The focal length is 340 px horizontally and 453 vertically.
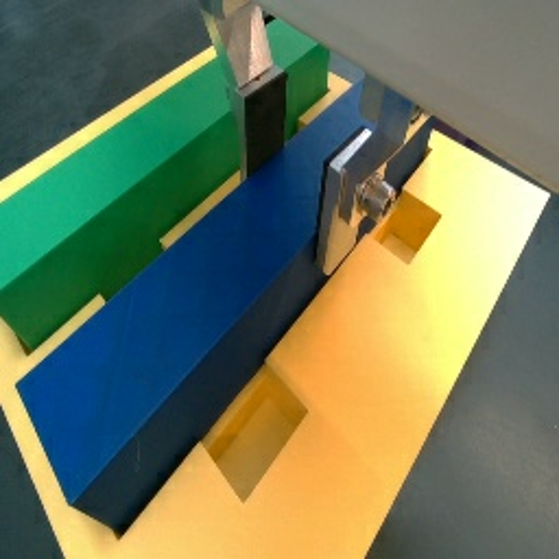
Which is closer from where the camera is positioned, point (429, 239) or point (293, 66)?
point (429, 239)

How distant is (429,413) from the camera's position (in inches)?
4.81

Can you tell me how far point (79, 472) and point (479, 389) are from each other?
18.5cm

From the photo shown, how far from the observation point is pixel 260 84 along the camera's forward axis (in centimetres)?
12.7

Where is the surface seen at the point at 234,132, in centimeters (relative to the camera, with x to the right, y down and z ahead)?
(-2.0, -5.8, 17.6)

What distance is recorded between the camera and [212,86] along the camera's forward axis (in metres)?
0.18

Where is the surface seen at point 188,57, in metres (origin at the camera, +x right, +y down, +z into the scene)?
(-0.083, -0.167, 0.336)

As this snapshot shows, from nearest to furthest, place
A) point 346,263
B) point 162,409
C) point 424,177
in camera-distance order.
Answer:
1. point 162,409
2. point 346,263
3. point 424,177

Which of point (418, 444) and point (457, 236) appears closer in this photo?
point (418, 444)

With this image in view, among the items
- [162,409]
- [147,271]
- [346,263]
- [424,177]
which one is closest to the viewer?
[162,409]

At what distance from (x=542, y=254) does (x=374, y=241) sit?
0.465 feet

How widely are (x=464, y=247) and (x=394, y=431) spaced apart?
78 millimetres

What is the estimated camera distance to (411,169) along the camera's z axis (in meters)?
0.18

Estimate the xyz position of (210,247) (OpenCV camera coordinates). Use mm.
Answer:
(-22, -9, 122)

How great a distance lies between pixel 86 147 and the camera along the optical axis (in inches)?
6.26

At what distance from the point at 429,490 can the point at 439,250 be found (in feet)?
0.28

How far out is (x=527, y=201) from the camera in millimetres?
169

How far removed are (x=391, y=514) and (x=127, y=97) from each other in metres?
0.31

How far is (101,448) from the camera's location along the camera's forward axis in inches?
3.45

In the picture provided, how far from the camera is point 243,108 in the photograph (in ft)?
0.41

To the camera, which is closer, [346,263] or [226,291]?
[226,291]

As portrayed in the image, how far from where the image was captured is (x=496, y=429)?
0.17 m

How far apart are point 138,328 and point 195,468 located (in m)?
0.04
